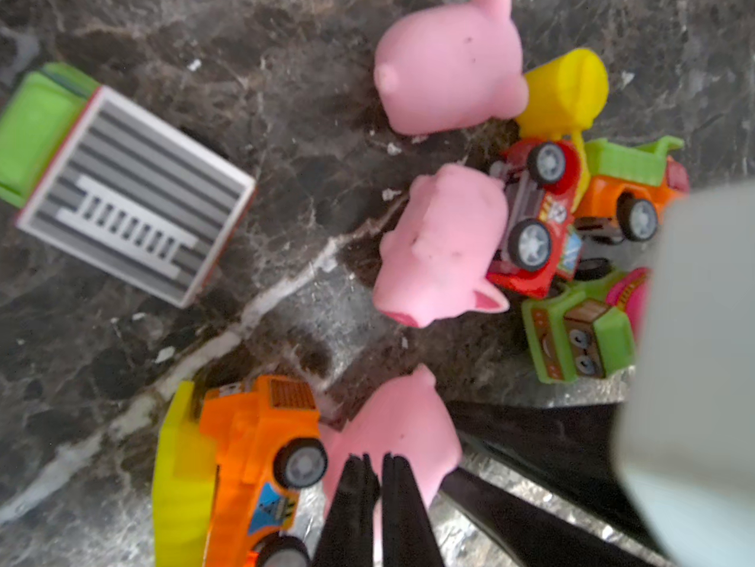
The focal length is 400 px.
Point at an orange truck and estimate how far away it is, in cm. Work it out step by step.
Location: (251, 474)
Edges: (152, 494), (299, 494)
Apparent size = 299 − 152 = 147 px
Actual size ≈ 3.1 cm
Depth = focal length × actual size ÷ apparent size = 400 × 3.1 ÷ 147 = 8.4 cm
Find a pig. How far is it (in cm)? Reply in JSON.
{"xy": [397, 426], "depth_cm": 11.3}
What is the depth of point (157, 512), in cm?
8.5
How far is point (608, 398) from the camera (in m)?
0.17
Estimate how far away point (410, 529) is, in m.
0.07
